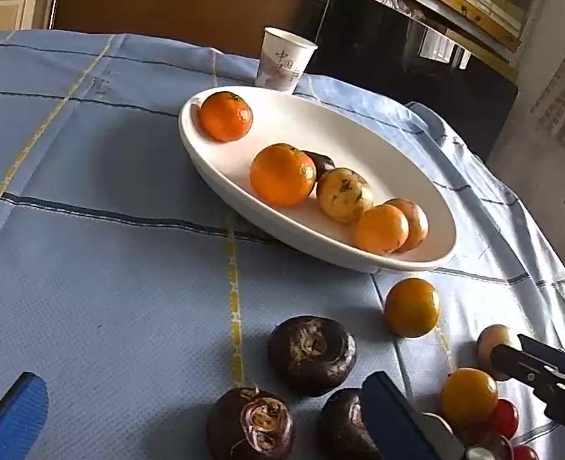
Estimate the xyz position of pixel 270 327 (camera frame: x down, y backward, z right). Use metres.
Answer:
(0.053, -0.207, -0.006)

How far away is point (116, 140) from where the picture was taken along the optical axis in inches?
11.40

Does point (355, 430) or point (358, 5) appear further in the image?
point (358, 5)

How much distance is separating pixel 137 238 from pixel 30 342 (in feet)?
0.303

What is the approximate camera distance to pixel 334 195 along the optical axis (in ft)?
0.897

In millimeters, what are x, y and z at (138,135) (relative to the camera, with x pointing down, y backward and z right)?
(-83, -305, -120)

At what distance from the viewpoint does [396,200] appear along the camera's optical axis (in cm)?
29.5

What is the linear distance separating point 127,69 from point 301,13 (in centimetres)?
98.4

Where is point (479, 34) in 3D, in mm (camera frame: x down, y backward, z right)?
(-849, -1356, 892)

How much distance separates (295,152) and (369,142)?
18.1cm

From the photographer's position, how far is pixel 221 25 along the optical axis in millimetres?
1150

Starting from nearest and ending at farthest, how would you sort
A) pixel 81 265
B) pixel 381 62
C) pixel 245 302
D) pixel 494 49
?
pixel 81 265 → pixel 245 302 → pixel 381 62 → pixel 494 49

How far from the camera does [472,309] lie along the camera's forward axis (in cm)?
30.6

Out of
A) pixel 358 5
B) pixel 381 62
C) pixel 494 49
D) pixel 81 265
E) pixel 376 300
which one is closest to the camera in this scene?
pixel 81 265

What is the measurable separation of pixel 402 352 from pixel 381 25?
1260 millimetres

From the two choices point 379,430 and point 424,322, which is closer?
point 379,430

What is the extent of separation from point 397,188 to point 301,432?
28.3cm

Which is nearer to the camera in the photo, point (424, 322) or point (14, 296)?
point (14, 296)

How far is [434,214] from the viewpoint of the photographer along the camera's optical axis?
0.347 m

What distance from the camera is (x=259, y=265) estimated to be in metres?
0.239

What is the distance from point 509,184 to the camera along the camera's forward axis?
156.0cm

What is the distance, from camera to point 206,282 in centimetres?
21.3

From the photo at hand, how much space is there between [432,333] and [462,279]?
0.332 ft
